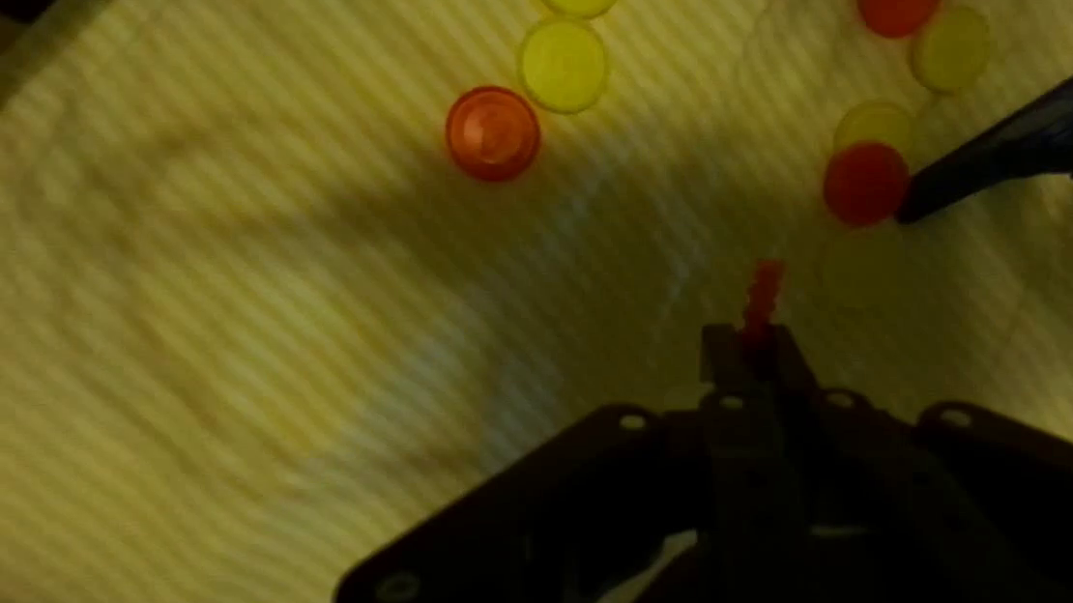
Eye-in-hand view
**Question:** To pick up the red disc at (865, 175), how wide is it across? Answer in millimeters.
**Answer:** 35 mm

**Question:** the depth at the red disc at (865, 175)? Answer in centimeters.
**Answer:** 27.4 cm

